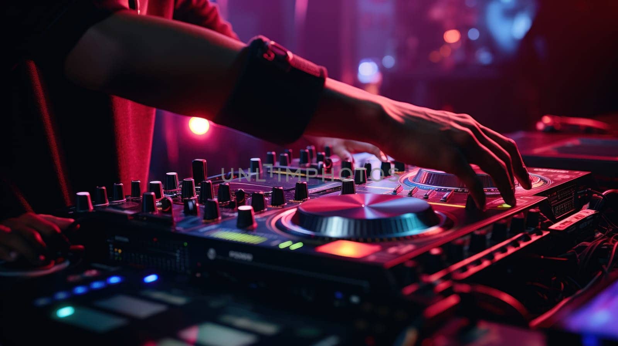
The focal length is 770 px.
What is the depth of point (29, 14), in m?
0.730
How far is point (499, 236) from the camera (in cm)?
78.1
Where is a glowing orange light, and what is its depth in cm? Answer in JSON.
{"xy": [348, 248], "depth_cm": 70.6}
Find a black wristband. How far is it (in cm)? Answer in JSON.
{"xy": [273, 93], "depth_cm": 74.9}
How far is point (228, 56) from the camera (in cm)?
75.0
